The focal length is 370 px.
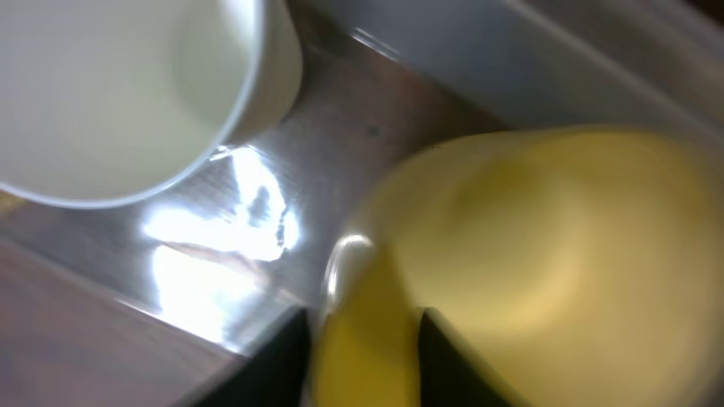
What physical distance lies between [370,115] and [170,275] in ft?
0.401

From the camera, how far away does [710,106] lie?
0.503 feet

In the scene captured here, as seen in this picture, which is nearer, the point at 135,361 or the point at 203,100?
the point at 203,100

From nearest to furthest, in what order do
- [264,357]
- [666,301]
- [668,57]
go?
[264,357]
[668,57]
[666,301]

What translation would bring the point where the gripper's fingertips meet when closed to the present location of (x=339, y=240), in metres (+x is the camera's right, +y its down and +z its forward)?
(-0.008, -0.017, 0.076)

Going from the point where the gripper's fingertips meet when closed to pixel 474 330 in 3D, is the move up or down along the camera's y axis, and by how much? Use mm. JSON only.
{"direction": "down", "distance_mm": 25}

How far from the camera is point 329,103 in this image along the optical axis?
155 mm

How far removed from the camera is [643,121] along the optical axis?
15.5cm

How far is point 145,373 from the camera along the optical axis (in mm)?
193

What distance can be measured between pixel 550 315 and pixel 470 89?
0.112 metres

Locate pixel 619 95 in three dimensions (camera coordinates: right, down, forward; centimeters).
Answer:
(11.0, -4.5, 15.3)

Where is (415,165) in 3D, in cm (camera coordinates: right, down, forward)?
(2.5, -1.6, 16.0)

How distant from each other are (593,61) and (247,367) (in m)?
0.168

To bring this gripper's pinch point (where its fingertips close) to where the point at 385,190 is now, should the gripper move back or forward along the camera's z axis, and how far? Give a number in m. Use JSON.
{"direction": "forward", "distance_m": 0.069}

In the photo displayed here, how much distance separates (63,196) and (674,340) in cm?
24.7

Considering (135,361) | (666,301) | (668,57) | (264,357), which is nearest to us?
(264,357)

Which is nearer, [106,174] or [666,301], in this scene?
[106,174]

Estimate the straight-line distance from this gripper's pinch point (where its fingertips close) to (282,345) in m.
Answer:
0.029

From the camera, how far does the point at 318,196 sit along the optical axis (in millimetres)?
165

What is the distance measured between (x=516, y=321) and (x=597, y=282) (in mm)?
41

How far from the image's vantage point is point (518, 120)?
15.5 cm

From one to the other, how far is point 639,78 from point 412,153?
0.098 meters

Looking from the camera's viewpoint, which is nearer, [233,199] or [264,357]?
[264,357]

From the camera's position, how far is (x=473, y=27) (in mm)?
146

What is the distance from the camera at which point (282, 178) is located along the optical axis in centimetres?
16.3

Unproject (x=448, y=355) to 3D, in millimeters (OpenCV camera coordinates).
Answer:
(17, 28, 68)

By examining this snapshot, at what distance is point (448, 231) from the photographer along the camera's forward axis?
0.515 feet
